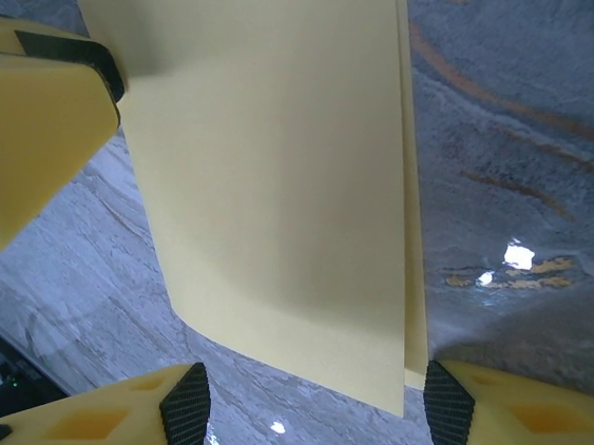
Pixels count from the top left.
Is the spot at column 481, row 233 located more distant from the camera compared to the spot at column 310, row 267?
No
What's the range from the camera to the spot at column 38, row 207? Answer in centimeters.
Approx. 8.2 cm
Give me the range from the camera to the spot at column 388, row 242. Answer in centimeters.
Approx. 8.5 cm
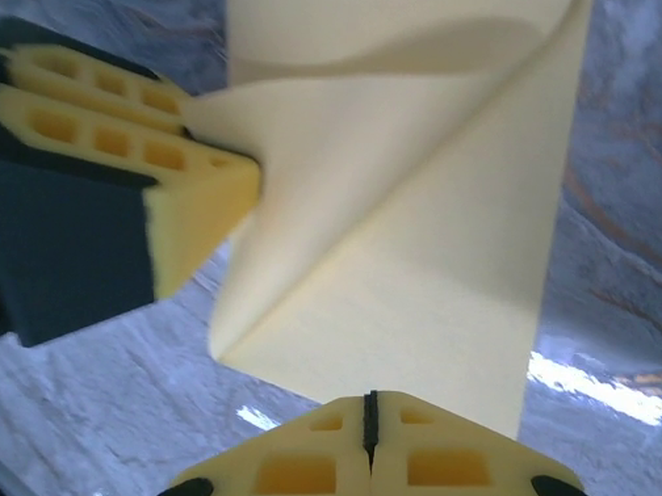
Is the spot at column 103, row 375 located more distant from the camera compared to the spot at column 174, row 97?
Yes
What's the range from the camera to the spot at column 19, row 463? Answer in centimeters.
Approx. 31.6 cm
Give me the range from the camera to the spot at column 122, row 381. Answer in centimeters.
Approx. 22.5 cm
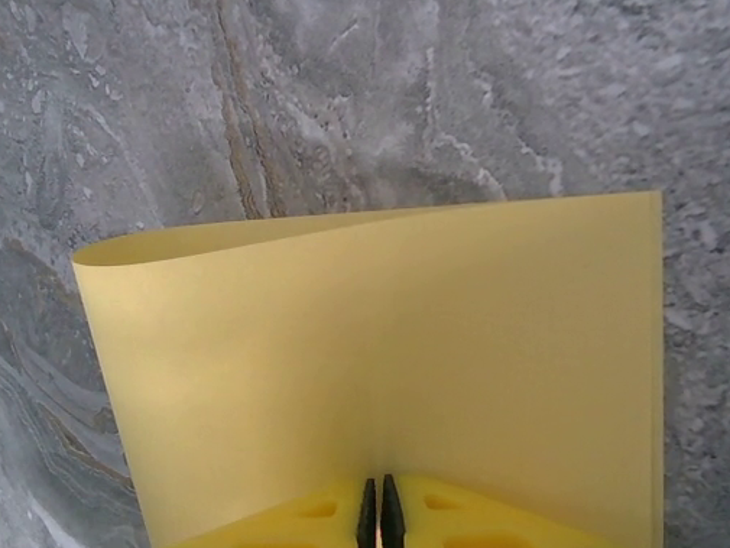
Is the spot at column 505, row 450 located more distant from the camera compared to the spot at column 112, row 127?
No
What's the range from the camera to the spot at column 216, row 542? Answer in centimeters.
Approx. 6.9 cm
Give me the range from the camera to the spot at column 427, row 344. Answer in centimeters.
Approx. 8.4 cm
